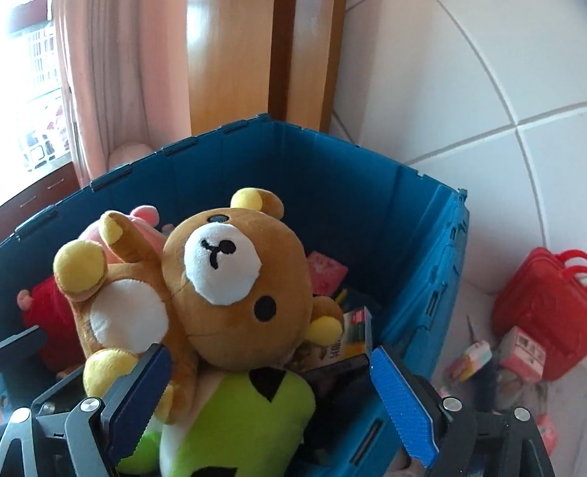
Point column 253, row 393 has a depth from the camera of 146 millimetres.
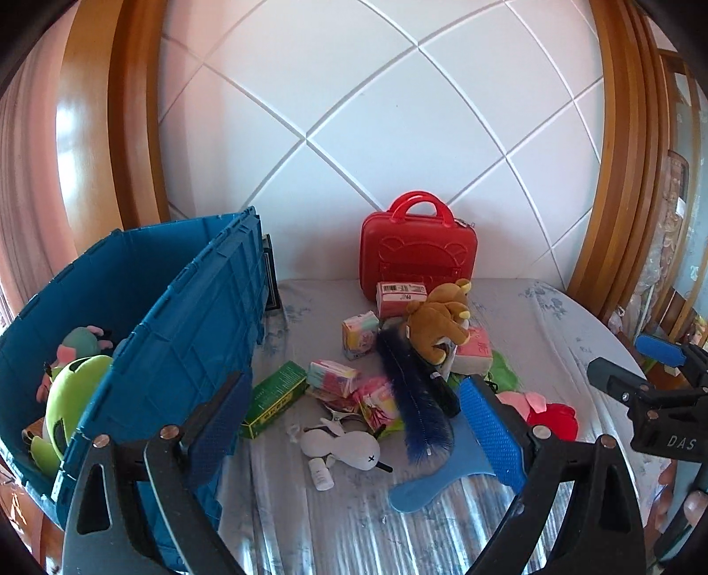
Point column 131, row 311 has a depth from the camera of 513 millimetres.
